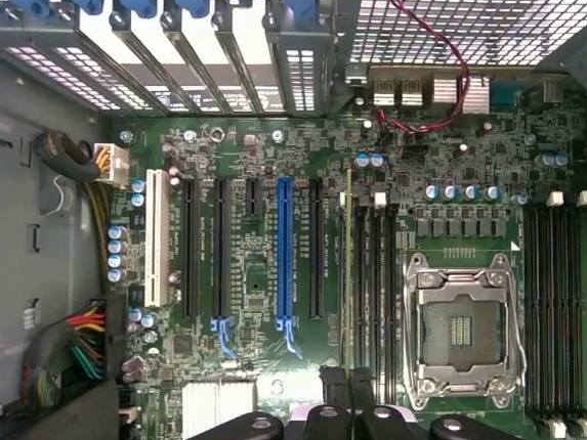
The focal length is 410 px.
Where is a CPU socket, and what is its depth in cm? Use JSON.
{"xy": [463, 350], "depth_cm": 26.5}
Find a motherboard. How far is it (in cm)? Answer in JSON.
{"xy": [288, 248], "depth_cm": 25.9}
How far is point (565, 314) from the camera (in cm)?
26.9
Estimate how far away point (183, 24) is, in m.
0.162
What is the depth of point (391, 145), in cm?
27.1
